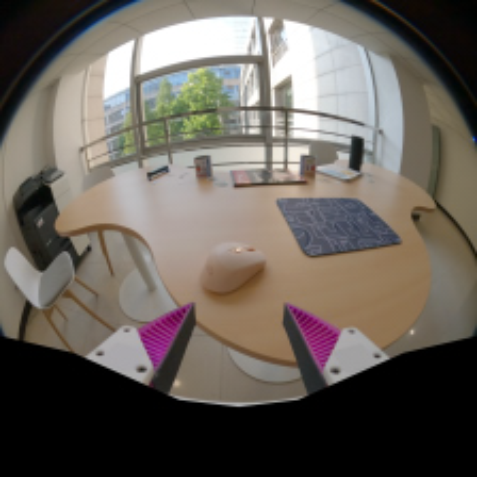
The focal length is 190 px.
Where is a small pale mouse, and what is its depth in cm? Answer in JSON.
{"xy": [226, 265], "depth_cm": 26.7}
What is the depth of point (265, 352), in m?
0.190
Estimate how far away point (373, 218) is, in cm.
42.4
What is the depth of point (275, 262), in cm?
31.5
